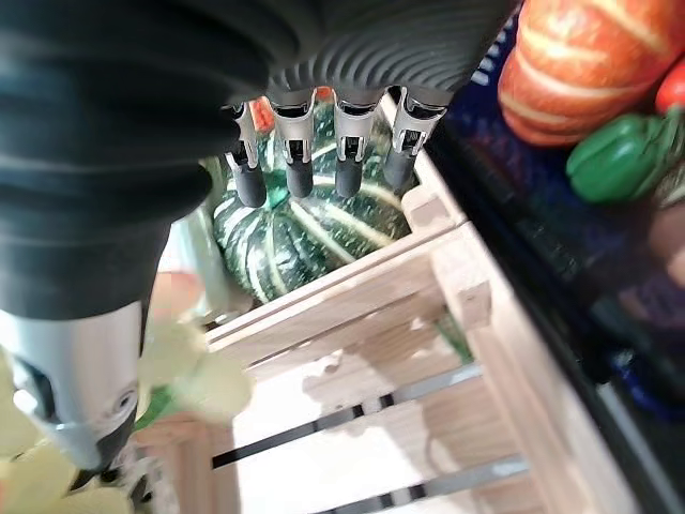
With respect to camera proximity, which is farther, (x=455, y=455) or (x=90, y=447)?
(x=455, y=455)

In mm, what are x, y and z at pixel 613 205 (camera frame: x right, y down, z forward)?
(264, -64, 313)

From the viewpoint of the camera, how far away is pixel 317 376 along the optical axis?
1.134ft

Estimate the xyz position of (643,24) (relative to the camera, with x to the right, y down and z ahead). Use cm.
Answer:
(23.6, -18.7, 24.6)

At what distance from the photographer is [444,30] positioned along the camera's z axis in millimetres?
69

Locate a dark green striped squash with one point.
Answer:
(304, 231)

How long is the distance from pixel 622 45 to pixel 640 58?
0.019 meters

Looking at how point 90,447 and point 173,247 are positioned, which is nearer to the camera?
point 90,447

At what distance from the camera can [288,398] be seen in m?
0.349

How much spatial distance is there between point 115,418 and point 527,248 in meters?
0.255

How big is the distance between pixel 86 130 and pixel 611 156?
39.0cm

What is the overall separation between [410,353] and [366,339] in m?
0.044

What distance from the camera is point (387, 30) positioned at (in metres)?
0.067

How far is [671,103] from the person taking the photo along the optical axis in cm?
27.5

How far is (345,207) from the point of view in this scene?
0.852 feet

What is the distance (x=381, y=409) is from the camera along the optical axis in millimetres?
317

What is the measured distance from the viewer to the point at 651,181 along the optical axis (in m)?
0.293
